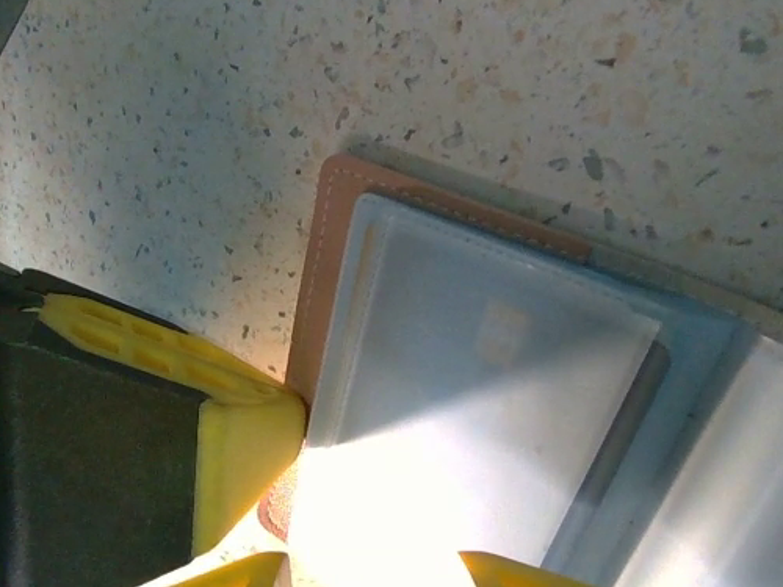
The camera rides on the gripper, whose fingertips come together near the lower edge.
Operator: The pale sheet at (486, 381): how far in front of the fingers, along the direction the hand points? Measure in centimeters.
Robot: 3.0 cm
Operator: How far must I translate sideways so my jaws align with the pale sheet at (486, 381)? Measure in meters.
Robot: 0.021 m to the right
